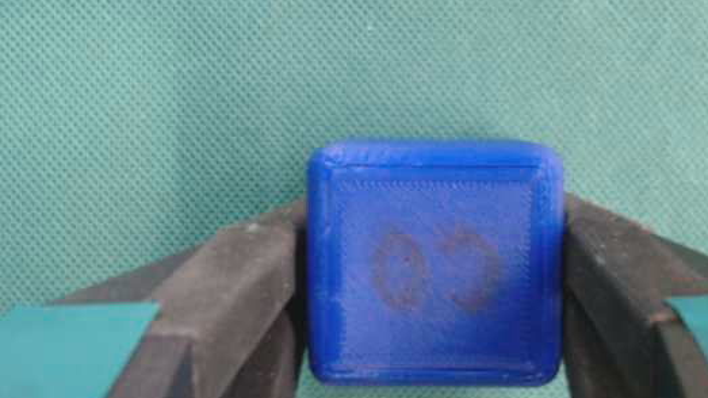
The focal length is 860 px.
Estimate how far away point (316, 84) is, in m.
0.170
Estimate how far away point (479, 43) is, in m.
0.170
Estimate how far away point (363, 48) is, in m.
0.169
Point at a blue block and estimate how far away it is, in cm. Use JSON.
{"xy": [433, 267], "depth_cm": 12.7}
